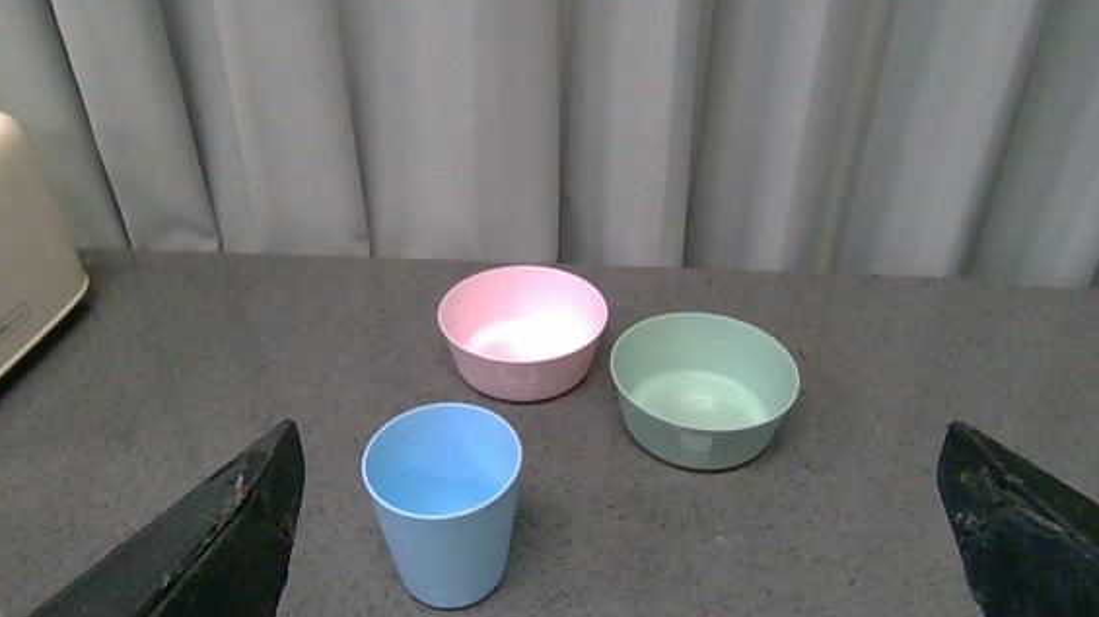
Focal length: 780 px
Between the pink bowl @ x=522, y=326 and the cup @ x=444, y=464, which is at greater depth?
Answer:
The pink bowl.
In three-dimensional space, how far apart are the cup @ x=444, y=464 and the green bowl @ x=707, y=384 in cm?
Answer:
Approx. 21.2 centimeters.
Give me the depth of the green bowl @ x=707, y=384. Measure in cm.
Answer:
Approx. 54.5 centimeters.
open gripper how much for the green bowl @ x=707, y=384 in cm?
Answer:
Approx. 11.5 centimeters.
Do you know how wide the pink bowl @ x=522, y=326 is in cm?
Answer:
Approx. 11.2 centimeters.
